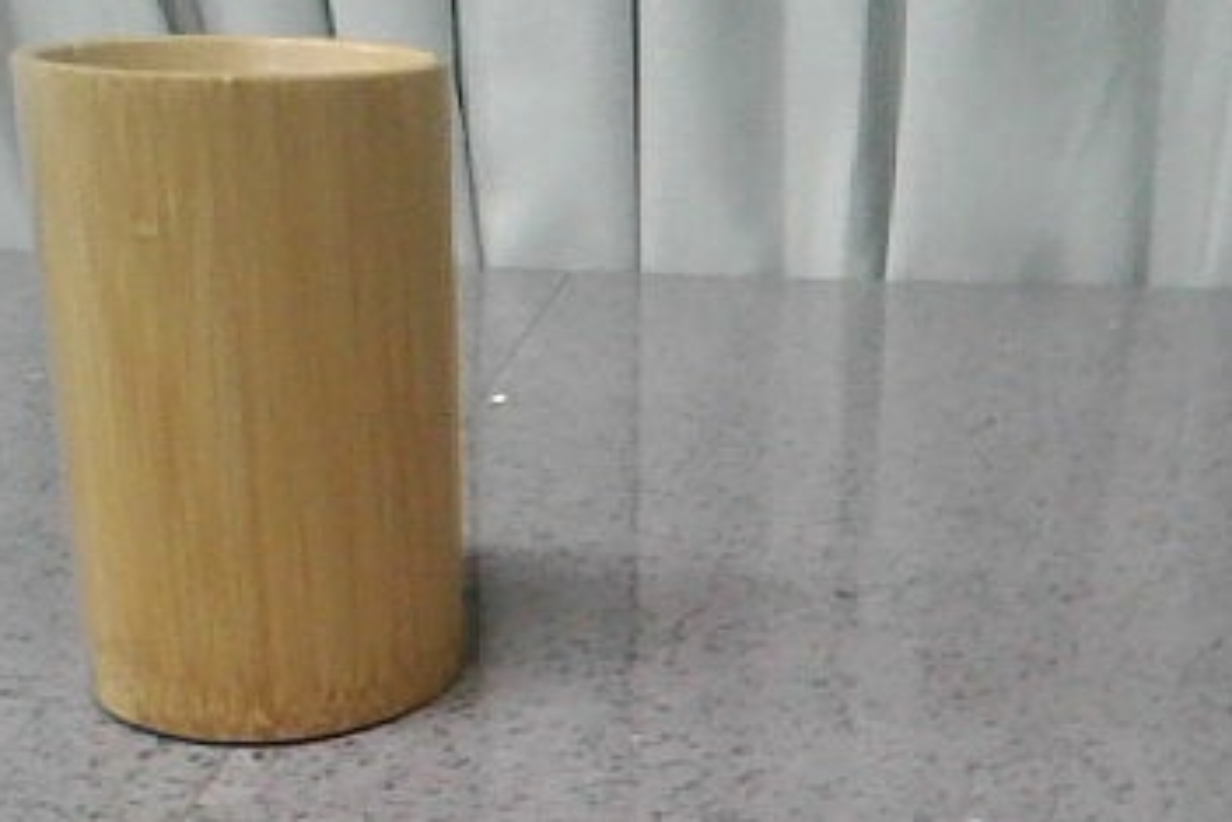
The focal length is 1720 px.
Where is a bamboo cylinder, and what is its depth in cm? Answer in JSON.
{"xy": [243, 194], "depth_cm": 30.8}
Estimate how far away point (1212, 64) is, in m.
0.700
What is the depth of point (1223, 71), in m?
0.698
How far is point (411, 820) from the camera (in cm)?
32.4
